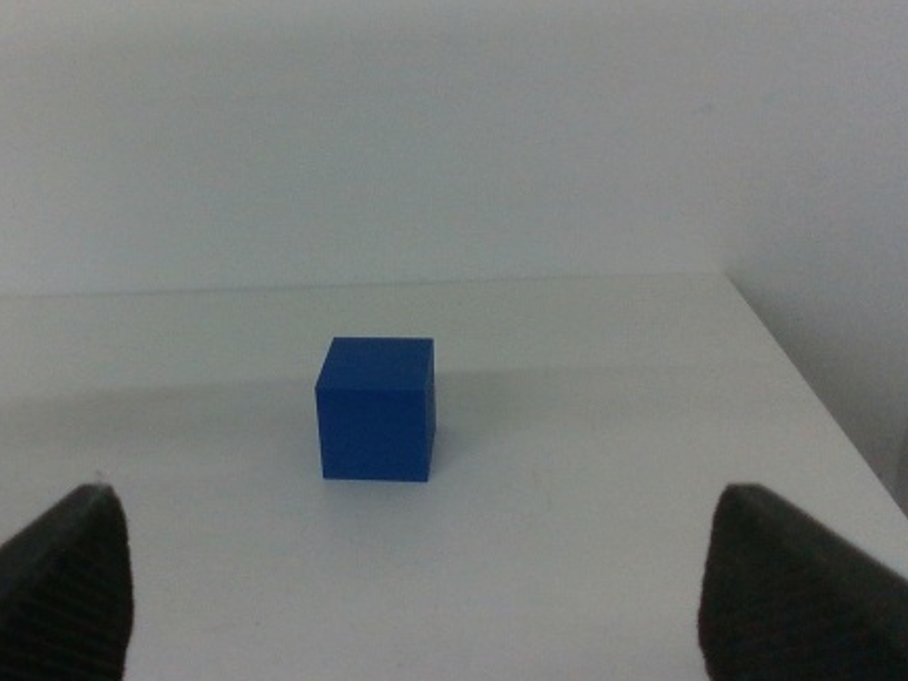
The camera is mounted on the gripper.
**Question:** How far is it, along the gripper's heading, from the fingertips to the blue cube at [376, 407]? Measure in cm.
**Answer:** 28.3

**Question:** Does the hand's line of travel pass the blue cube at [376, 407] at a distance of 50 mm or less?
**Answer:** No

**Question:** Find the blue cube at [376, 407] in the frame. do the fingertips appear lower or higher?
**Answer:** Lower

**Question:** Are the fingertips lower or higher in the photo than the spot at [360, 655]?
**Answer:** Higher

